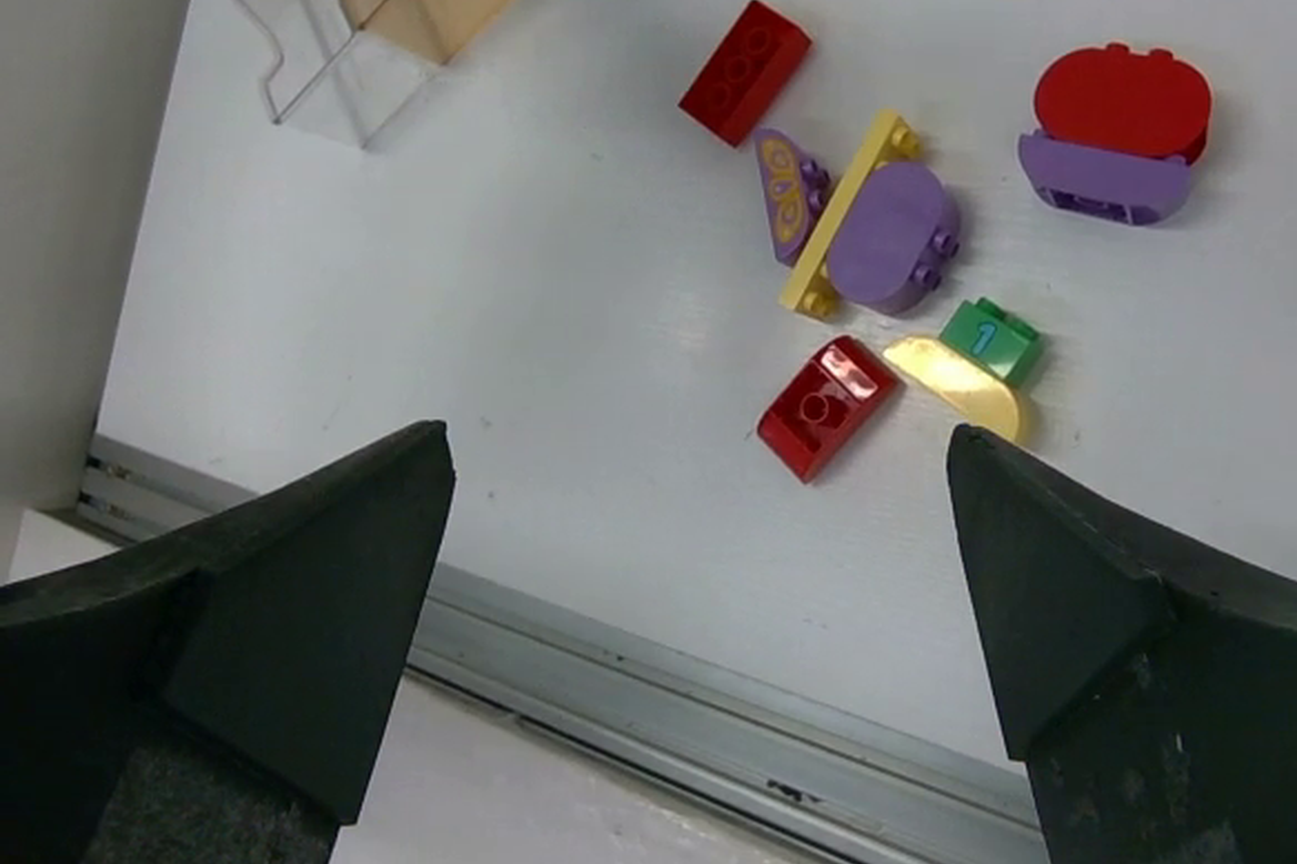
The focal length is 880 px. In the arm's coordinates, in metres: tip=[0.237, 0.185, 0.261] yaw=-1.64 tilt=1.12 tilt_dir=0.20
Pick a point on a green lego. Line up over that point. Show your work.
Green lego: at (993, 338)
Spot straight below the gripper: (1004, 471)
Gap right in the picture ≈ 0.005 m
Gap up in the picture ≈ 0.050 m
Picture right, in the arm's axes = (cos(yaw), sin(yaw)) = (cos(-1.64), sin(-1.64)) = (-0.069, -0.998)
Picture up, in the arm's axes = (-sin(yaw), cos(yaw)) = (0.998, -0.069)
Move = gap right × picture right + gap up × picture up = 0.005 × (-0.069, -0.998) + 0.050 × (0.998, -0.069) = (0.050, -0.008) m
Goal = tip + move = (0.237, 0.185) + (0.050, -0.008) = (0.287, 0.177) m
Distance to move = √(0.050² + (-0.008)²) = 0.051 m
Lined up already (within 0.02 m)? 0.051 ≥ 0.02, so no
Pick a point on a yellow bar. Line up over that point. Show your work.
Yellow bar: at (807, 294)
Spot straight below the gripper: (1004, 471)
Gap right in the picture ≈ -0.073 m
Gap up in the picture ≈ 0.076 m
Picture right, in the arm's axes = (cos(yaw), sin(yaw)) = (cos(-1.64), sin(-1.64)) = (-0.069, -0.998)
Picture up, in the arm's axes = (-sin(yaw), cos(yaw)) = (0.998, -0.069)
Move = gap right × picture right + gap up × picture up = -0.073 × (-0.069, -0.998) + 0.076 × (0.998, -0.069) = (0.081, 0.068) m
Goal = tip + move = (0.237, 0.185) + (0.081, 0.068) = (0.318, 0.253) m
Distance to move = √(0.081² + 0.068²) = 0.106 m
Lined up already (within 0.02 m)? 0.106 ≥ 0.02, so no
